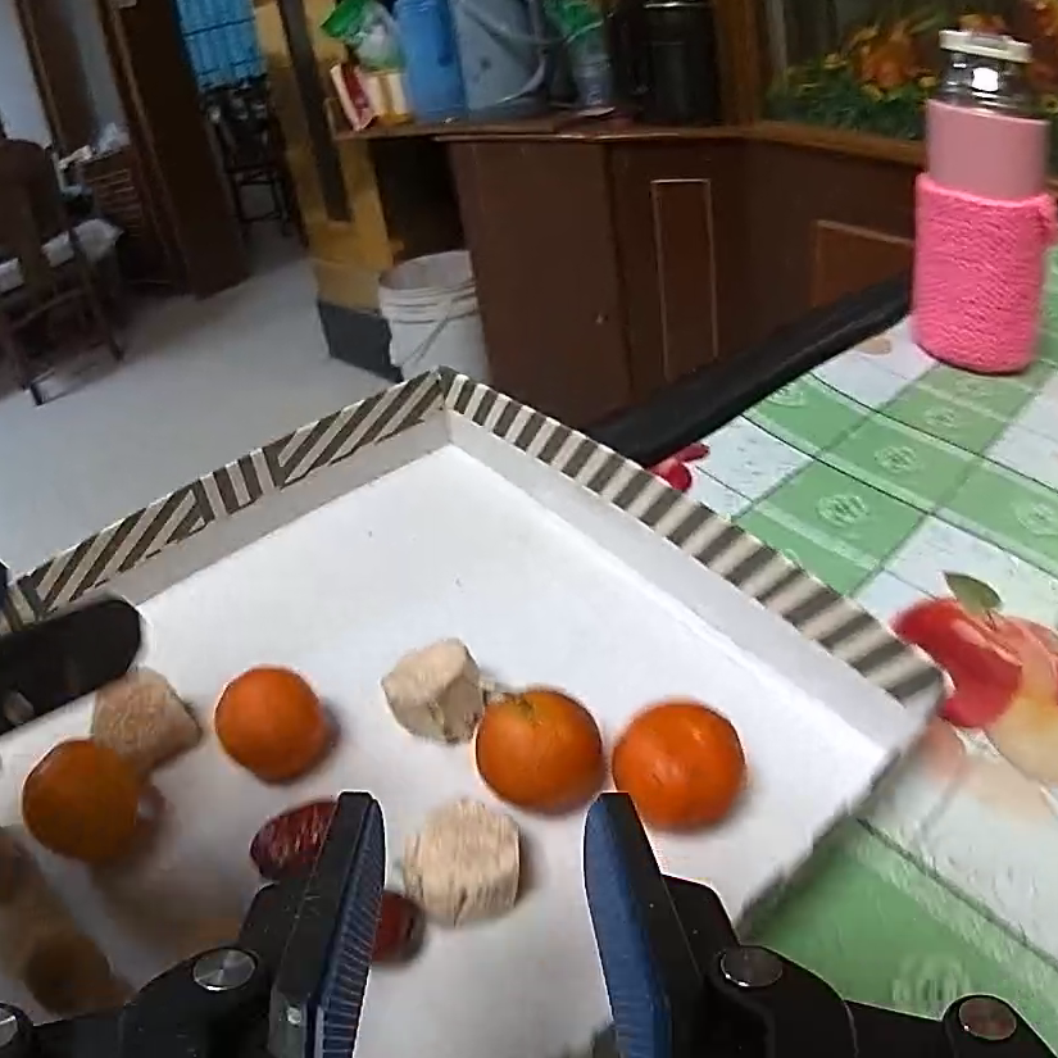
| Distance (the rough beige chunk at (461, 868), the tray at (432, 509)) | 6 inches |
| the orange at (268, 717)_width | 1 inch |
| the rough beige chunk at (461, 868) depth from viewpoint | 7 inches |
